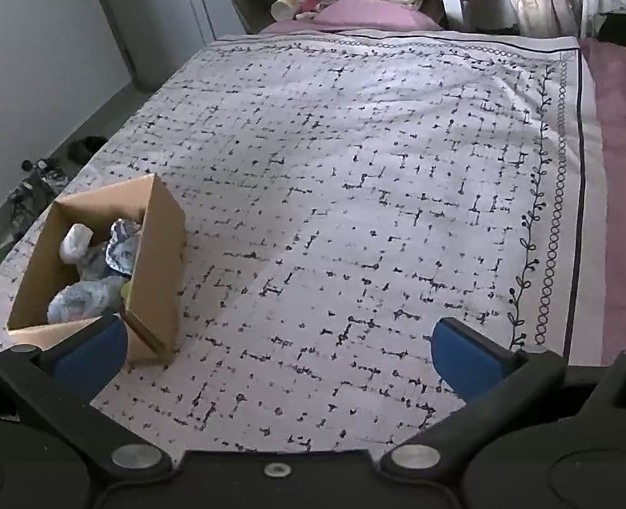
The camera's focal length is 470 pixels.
Which has the larger distance to the camera, point (439, 50) or point (337, 134)? Answer: Point (439, 50).
Need to know the nearer one: point (415, 86) or point (382, 301). Answer: Point (382, 301).
Tell me the distance from the viewpoint to point (245, 55). A rough figure will do. Say it as you would aloud. Answer: Eighty-six centimetres.
Quick one: depth of point (21, 254)? A rough figure will do. Say it as you would aloud. Answer: Fifty-nine centimetres.
Point (415, 86) from point (382, 301), distance? A rough figure will do. Say it as you would aloud. Answer: Thirty-eight centimetres.
What's the camera depth reading for point (620, 172)? A rough figure will do. Say it as you would aloud. Answer: Forty-eight centimetres.
